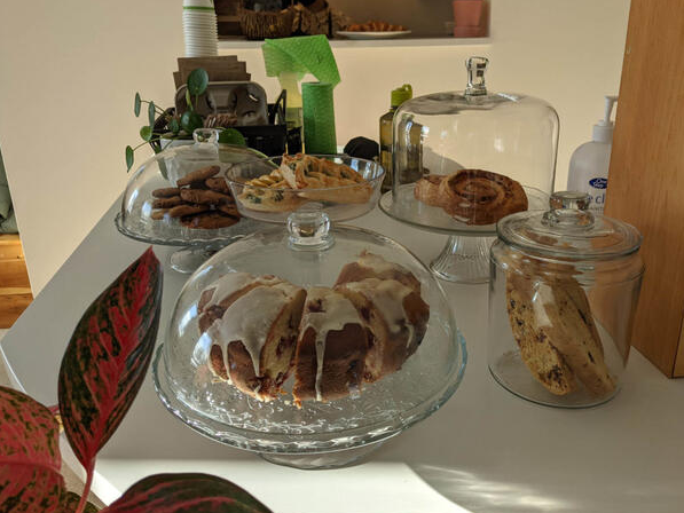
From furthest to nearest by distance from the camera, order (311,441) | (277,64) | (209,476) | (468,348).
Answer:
1. (277,64)
2. (468,348)
3. (311,441)
4. (209,476)

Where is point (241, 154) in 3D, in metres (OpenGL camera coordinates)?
(-0.15, 0.15, -0.94)

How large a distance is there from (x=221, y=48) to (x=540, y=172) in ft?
5.17

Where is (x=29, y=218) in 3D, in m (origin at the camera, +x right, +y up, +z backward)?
(-1.17, 0.14, -2.38)

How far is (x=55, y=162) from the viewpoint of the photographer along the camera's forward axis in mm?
2321

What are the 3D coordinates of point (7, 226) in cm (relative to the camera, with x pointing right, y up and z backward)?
(-131, 12, -249)

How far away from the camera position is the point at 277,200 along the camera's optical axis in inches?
30.0

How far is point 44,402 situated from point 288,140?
2.71ft

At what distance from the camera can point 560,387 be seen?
0.53 metres

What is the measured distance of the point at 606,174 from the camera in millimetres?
835

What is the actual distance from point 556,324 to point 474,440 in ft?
0.39

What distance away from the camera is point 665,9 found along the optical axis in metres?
0.58

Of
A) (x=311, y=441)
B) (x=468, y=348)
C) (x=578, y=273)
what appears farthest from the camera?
(x=468, y=348)

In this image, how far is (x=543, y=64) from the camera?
243 cm

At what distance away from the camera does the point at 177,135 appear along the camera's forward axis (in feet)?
3.63

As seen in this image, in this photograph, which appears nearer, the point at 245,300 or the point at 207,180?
the point at 245,300

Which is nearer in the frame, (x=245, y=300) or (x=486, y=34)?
(x=245, y=300)

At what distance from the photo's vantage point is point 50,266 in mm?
2453

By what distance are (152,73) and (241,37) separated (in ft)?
1.14

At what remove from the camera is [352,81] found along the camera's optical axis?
2.47m

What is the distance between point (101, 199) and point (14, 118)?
0.40m

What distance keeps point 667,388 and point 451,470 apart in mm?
237

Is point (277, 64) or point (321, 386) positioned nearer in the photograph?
point (321, 386)
